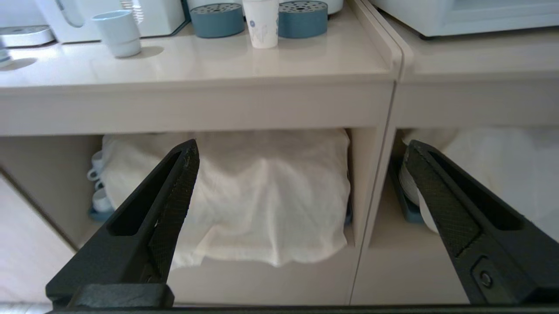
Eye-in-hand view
Operator: what is the distance from camera to the spot at (201, 292) minus the distance to the spot at (5, 121)
(Unit: inches)
Robot: about 17.0 in
Operator: What's the depth to the spot at (77, 244) (inches)?
Robot: about 32.4 in
Operator: Which has the larger distance to the camera, the spot at (493, 183) or the spot at (13, 238)?
Robot: the spot at (13, 238)
